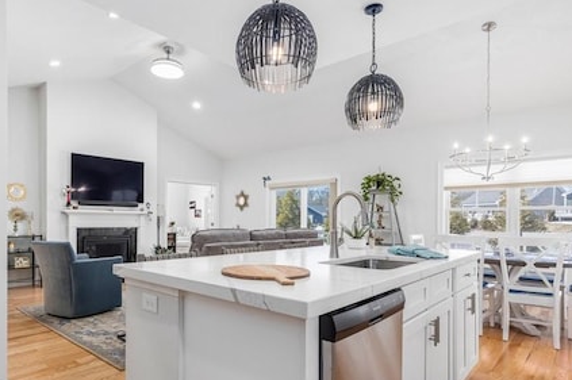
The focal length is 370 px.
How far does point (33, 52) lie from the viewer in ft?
15.4

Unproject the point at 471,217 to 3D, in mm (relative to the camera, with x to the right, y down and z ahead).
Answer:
(2784, 451, 6037)

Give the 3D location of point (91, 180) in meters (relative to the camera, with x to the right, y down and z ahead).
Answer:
(-3.48, -0.16, 6.25)

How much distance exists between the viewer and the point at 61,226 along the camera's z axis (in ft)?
19.3

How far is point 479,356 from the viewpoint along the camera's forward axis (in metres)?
3.13

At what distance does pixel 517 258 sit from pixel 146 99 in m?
6.52

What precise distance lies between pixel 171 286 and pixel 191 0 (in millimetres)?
2068

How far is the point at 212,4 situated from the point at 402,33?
5.00 feet

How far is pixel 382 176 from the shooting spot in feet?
20.9

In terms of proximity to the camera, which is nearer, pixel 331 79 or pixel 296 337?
pixel 296 337

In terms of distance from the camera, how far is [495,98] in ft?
17.9

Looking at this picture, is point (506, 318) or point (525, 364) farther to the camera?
point (506, 318)

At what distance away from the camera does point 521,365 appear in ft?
10.0

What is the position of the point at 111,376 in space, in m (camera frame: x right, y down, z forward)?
(-1.25, 1.34, 2.42)

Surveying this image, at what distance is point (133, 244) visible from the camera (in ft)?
22.1

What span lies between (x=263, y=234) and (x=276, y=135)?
309cm

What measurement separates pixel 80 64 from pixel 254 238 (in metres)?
3.80

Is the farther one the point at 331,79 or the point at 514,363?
the point at 331,79

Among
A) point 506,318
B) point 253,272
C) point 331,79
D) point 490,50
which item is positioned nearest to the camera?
point 253,272

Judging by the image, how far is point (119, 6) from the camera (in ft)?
8.57

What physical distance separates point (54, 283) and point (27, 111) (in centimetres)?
384

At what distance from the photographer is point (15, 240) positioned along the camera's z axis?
5.37 meters

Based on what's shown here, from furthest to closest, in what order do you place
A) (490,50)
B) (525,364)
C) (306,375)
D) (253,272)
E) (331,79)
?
(331,79), (490,50), (525,364), (253,272), (306,375)
